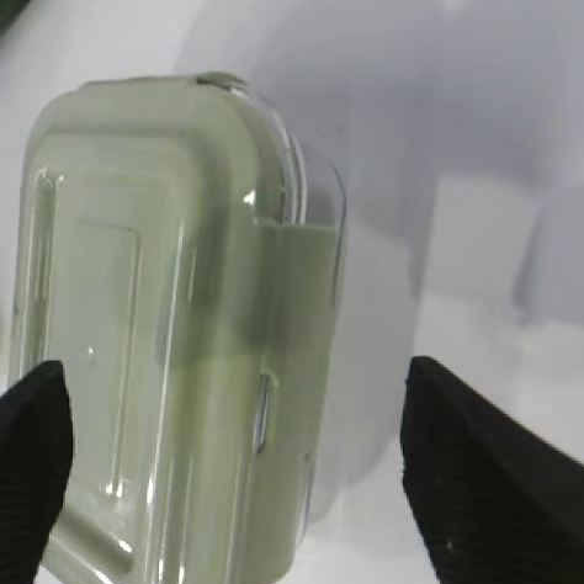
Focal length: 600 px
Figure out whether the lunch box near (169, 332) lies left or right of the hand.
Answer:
Left, judging by the image.
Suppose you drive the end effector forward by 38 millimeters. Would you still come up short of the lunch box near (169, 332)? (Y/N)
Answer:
N
